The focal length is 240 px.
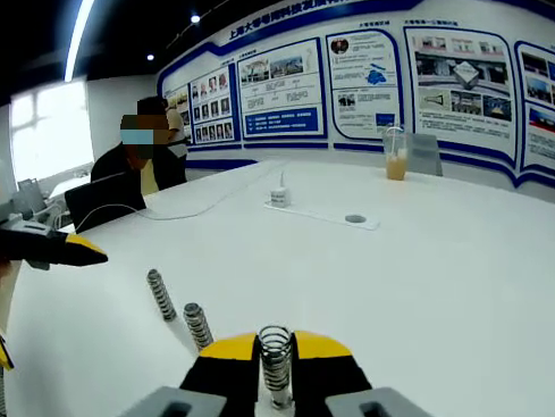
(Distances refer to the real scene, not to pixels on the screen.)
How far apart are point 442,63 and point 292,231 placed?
1991mm

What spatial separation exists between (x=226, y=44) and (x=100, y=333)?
340.5 centimetres

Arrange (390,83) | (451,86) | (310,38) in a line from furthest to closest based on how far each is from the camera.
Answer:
(310,38), (390,83), (451,86)

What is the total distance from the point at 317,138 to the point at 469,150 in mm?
1470

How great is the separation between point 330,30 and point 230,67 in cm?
143.9

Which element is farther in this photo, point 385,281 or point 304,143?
point 304,143

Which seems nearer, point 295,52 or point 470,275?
point 470,275

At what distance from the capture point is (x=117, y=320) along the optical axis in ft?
0.657

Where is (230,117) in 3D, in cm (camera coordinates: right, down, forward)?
(-61.3, -121.1, 297.2)

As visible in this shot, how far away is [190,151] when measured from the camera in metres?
3.840

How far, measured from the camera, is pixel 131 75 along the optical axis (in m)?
3.583

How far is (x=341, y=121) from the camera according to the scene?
2.097 meters

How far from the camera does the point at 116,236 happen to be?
430 mm

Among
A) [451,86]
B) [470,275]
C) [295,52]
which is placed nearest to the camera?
[470,275]

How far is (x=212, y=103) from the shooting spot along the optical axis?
3108 mm

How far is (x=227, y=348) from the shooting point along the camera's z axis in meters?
0.080

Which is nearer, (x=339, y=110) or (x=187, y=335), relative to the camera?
(x=187, y=335)

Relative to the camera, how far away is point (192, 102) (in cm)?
340.1

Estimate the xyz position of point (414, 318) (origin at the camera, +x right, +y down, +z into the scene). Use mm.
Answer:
(134, 105, 186)

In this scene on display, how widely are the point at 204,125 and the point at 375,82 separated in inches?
99.90

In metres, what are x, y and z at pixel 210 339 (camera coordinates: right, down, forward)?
(-0.053, 0.103, 0.163)

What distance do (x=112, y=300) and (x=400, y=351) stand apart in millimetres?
323

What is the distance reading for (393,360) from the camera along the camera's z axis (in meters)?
0.147
